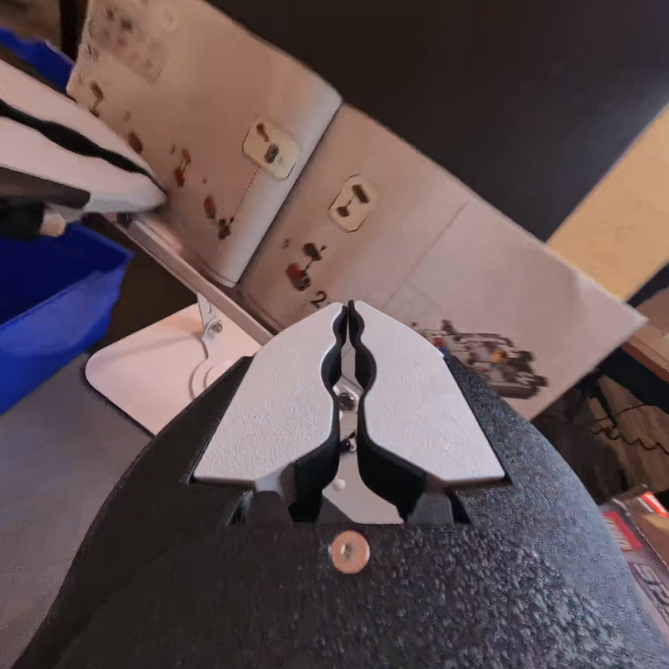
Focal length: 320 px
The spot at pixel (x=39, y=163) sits 6.1 inches from the camera.
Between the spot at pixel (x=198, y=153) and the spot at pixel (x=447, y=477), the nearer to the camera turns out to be the spot at pixel (x=447, y=477).
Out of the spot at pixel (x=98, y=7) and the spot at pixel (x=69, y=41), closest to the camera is the spot at pixel (x=98, y=7).
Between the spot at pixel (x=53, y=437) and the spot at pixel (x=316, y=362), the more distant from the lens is the spot at pixel (x=53, y=437).
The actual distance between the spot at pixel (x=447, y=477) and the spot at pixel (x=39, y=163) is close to 8.4 inches.
